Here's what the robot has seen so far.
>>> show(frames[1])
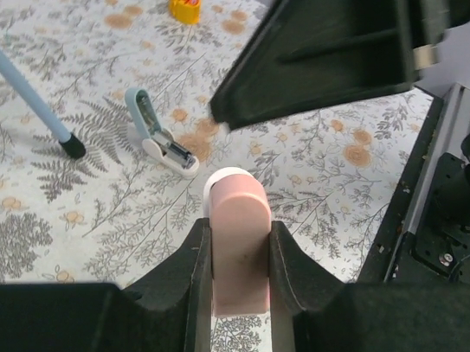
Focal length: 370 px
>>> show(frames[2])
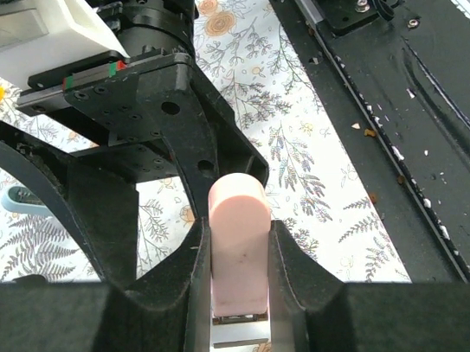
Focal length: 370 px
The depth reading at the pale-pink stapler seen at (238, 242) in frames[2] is thirteen centimetres.
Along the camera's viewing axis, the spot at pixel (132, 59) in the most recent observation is fifteen centimetres out.
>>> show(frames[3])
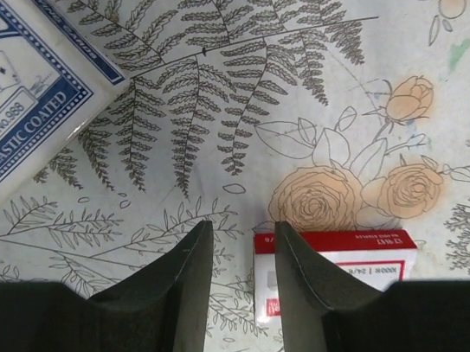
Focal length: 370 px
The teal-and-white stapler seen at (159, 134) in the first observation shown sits forty-two centimetres from the camera.
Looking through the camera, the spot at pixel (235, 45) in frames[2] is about forty-two centimetres away.
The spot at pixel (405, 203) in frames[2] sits twenty-nine centimetres from the camera.
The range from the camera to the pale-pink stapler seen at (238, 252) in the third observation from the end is thirteen centimetres.
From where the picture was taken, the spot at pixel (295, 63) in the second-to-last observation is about thirty-eight centimetres away.
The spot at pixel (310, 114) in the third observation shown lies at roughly fourteen centimetres from the camera.
